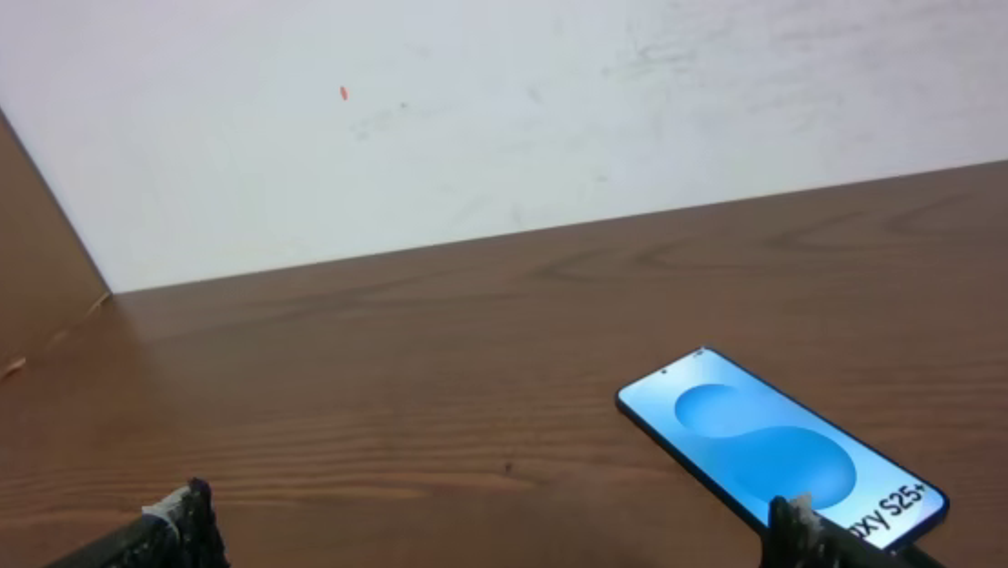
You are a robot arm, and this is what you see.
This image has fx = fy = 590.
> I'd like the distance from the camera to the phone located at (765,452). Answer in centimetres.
29.6 centimetres
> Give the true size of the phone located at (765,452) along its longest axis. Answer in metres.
0.154 metres
